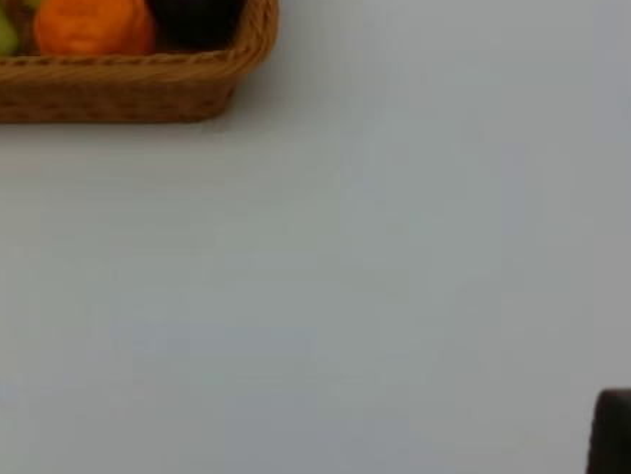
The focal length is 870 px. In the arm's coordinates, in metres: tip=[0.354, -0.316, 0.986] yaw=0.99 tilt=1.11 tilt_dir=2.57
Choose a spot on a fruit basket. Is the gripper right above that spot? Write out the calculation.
Fruit basket: at (39, 98)
Going straight down, the gripper lands: below the image
Gap right in the image ≈ -0.119 m
Gap up in the image ≈ 0.350 m
Image right, in the arm's axes = (cos(yaw), sin(yaw)) = (cos(0.99), sin(0.99)) = (0.549, 0.836)
Image up, in the arm's axes = (-sin(yaw), cos(yaw)) = (-0.836, 0.549)
Move = gap right × image right + gap up × image up = -0.119 × (0.549, 0.836) + 0.350 × (-0.836, 0.549) = (-0.358, 0.093) m
Goal = tip + move = (0.354, -0.316) + (-0.358, 0.093) = (-0.004, -0.223) m
Distance to move = √((-0.358)² + 0.093²) = 0.370 m
Lined up (within 0.02 m)? 0.370 ≥ 0.02, so no
